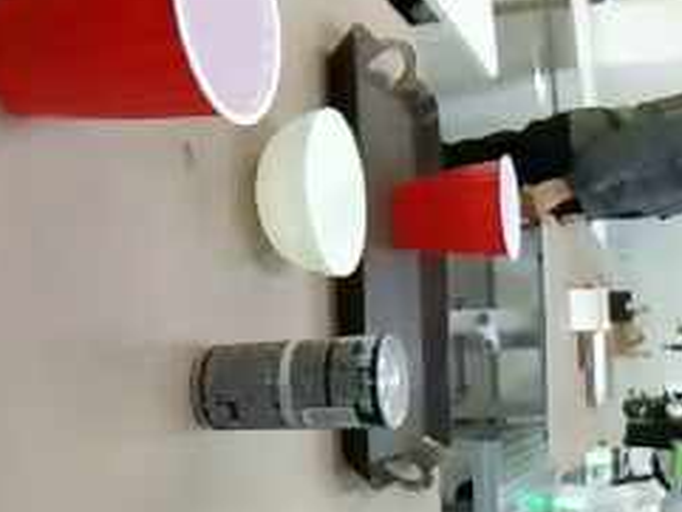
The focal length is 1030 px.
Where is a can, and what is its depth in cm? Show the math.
Location: (309, 383)
Edges: (193, 381), (408, 381)
Apparent size = 408 - 193 = 215 px
Real size ≈ 12.1 cm
Distance from the camera = focal length × real size / apparent size = 1030 × 12.1 / 215 = 58.0 cm
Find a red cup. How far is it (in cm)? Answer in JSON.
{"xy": [148, 24], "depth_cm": 36.0}
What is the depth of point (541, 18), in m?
3.855
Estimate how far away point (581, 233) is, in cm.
269.9
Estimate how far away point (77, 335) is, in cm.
48.1
